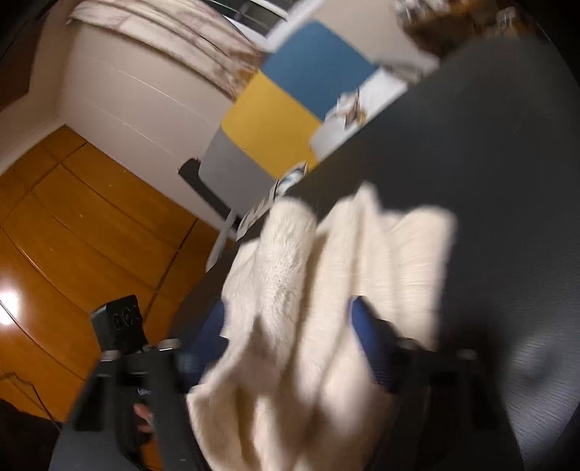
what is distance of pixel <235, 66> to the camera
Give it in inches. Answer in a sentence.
In this image, the depth of pixel <235, 66> is roughly 36.3 inches.
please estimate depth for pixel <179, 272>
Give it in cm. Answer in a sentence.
From where the picture was taken, pixel <179, 272> is about 141.1 centimeters away.
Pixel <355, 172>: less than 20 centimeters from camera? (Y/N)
N
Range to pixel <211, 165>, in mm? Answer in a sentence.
The range from the camera to pixel <211, 165> is 1253 millimeters.
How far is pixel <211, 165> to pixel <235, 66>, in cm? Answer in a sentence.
The Euclidean distance from pixel <211, 165> to pixel <235, 66> measures 62.8 centimeters.
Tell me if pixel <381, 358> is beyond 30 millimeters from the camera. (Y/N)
Y
